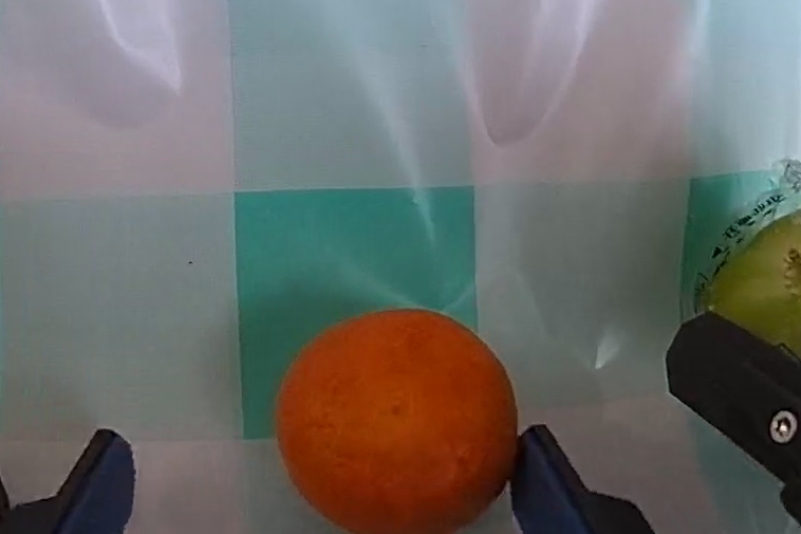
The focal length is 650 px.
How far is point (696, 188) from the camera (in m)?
0.146
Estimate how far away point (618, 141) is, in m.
0.145
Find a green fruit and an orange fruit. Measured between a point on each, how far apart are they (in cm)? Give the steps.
Green fruit: pixel (769, 283), depth ≈ 11.0 cm
Orange fruit: pixel (393, 418), depth ≈ 10.5 cm
Gap across the image ≈ 8.2 cm
Depth gap = 11.0 − 10.5 = 0.5 cm
Distance = √(gap across the image² + depth gap²) = √(8.2² + 0.5²) = 8.2 cm
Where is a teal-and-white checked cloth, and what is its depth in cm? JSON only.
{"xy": [59, 12], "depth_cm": 13.2}
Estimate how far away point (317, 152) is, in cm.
14.8
